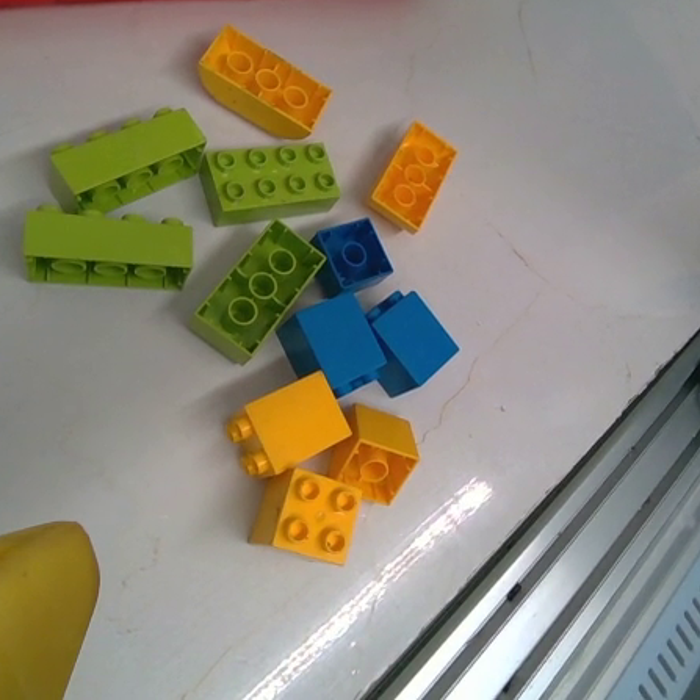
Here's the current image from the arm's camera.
Question: If a loop walks image rows from top to bottom, which of the green brick at (256, 184) or the small blue brick at (415, 343) does it hit first?
Answer: the green brick

Question: Seen from the camera, is the motion right or left when the hand shifts sideways from where the small blue brick at (415, 343) is to where the long green lego at (249, 304) is?
Answer: left

